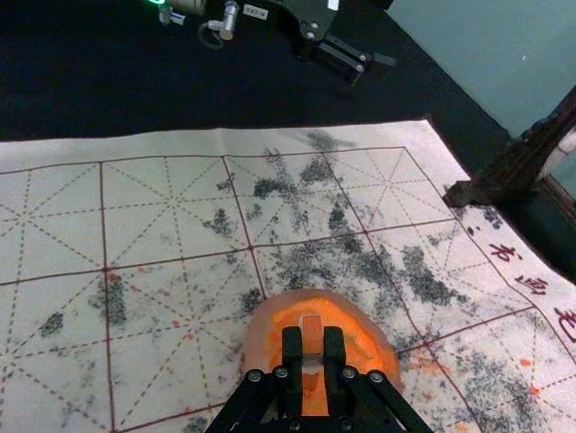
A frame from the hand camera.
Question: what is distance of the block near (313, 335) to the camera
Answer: 6.0 inches.

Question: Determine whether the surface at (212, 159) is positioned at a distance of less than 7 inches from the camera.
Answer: No.

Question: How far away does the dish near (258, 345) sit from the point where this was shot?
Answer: 9.1 inches.

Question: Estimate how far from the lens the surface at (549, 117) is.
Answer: 12.1 inches.

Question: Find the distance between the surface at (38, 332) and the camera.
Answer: 8.8 inches.

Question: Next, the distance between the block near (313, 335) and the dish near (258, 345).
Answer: 3.5 inches.

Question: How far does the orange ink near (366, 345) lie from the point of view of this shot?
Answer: 9.5 inches.

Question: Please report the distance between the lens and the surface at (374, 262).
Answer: 12.1 inches.

